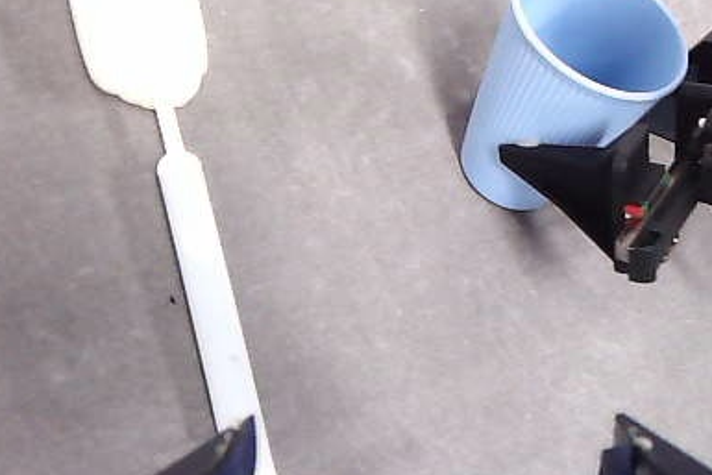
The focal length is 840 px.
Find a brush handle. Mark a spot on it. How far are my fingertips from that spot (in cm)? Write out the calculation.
Where the fingertips would meet: pixel (433, 446), depth: about 13.3 cm
Brush handle: pixel (180, 172), depth: about 37.1 cm
Ahead = object depth - fingertip depth = 37.1 - 13.3 = 23.8 cm
Right of the fingertips: about -11.2 cm
Down from the fingertips: about -7.3 cm
Distance = sqrt(ahead^2 + right^2 + down^2) = sqrt(23.8^2 + (-11.2)^2 + (-7.3)^2) = 27.3 cm
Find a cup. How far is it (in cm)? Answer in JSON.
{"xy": [590, 48], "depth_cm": 41.8}
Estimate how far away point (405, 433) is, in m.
0.378
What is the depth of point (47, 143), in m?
0.383
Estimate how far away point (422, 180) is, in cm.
44.2
